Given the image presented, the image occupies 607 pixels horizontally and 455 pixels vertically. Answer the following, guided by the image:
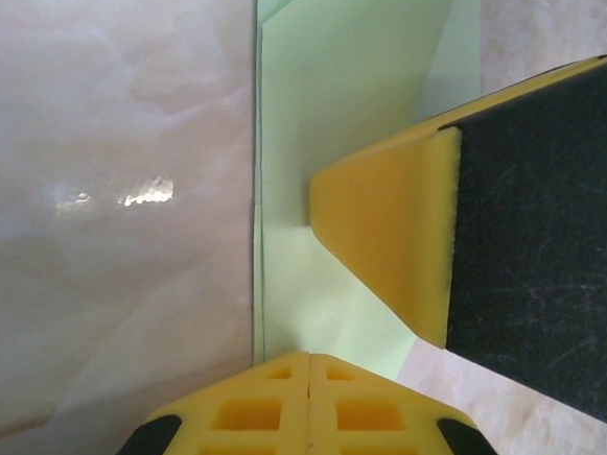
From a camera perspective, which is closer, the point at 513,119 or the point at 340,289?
the point at 513,119

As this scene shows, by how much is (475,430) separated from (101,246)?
0.216 ft

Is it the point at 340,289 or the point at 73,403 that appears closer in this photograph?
the point at 73,403

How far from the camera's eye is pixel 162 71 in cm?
7.4

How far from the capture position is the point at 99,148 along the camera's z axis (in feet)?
0.22

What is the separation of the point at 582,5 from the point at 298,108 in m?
0.20

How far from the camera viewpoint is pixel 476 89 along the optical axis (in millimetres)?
144

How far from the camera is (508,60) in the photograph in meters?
0.16

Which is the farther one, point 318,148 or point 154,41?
point 318,148

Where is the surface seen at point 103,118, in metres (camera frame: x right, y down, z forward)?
(-0.033, -0.018, 0.068)

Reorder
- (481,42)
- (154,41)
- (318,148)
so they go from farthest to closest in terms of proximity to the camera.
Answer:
(481,42), (318,148), (154,41)

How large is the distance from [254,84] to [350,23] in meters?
0.03

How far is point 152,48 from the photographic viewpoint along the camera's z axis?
7.2cm

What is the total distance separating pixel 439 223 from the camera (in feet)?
0.19

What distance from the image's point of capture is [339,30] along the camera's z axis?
0.327ft

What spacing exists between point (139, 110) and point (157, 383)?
0.05 meters

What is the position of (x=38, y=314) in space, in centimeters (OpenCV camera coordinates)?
(-4.1, 1.4, 6.4)

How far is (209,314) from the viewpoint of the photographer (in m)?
0.08

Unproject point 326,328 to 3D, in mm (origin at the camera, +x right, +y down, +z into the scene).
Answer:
(6, 25, 103)

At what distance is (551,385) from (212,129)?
7.1cm

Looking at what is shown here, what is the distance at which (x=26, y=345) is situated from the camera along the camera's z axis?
0.06 meters

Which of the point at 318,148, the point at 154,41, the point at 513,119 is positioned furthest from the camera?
the point at 318,148
